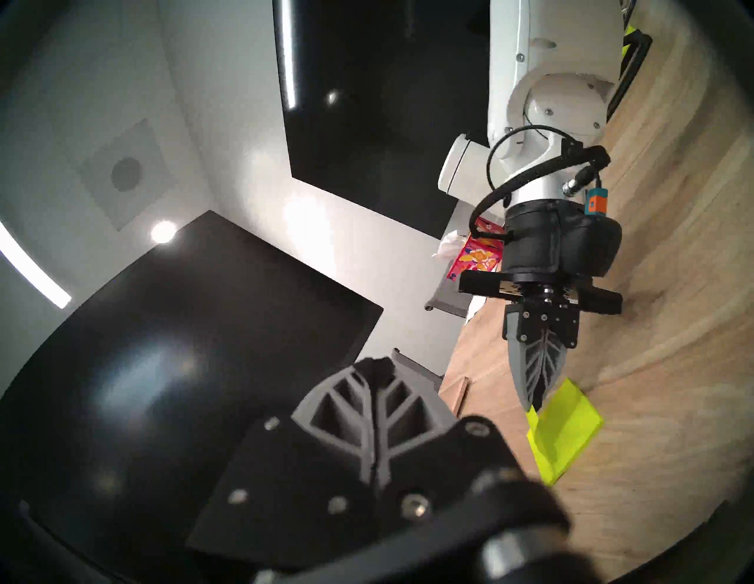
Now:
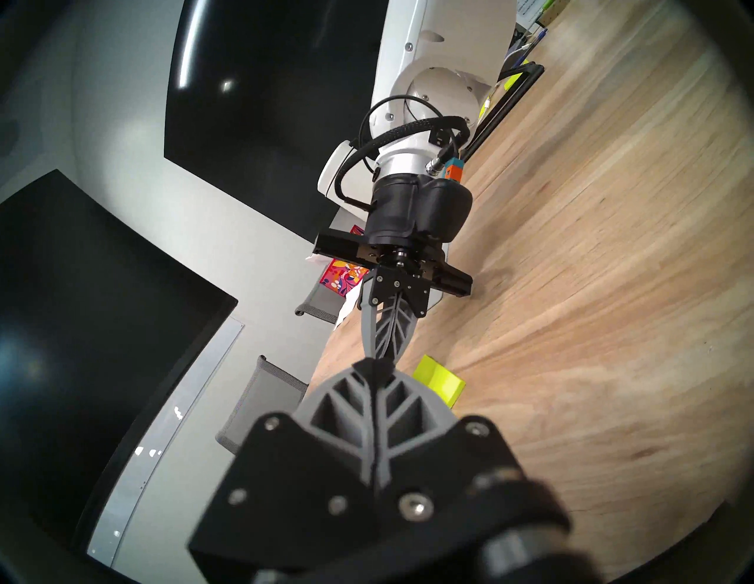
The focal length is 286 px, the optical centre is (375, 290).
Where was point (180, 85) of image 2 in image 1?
[291, 106]
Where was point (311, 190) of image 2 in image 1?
[430, 187]
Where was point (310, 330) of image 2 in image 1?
[440, 323]
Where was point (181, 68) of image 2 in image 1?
[288, 89]
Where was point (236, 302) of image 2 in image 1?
[381, 310]
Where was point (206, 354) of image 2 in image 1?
hidden
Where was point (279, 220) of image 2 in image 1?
[401, 218]
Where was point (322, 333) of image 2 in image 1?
[449, 323]
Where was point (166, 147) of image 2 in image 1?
[292, 168]
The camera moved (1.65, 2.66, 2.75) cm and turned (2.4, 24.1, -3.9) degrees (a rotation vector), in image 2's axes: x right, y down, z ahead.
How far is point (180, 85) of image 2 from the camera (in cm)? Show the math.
Same point in image 1: (291, 106)
Lens distortion: too large to triangulate
Estimated depth ≈ 102.0 cm
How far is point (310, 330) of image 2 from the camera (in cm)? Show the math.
Same point in image 1: (440, 323)
Lens distortion: small
With the camera's turn undone = (440, 323) rotated by (-2.4, -24.1, 3.9) degrees = (315, 335)
Disparity in x = 315 - 310 = 5 px, too small to triangulate
Estimated depth ≈ 223.3 cm
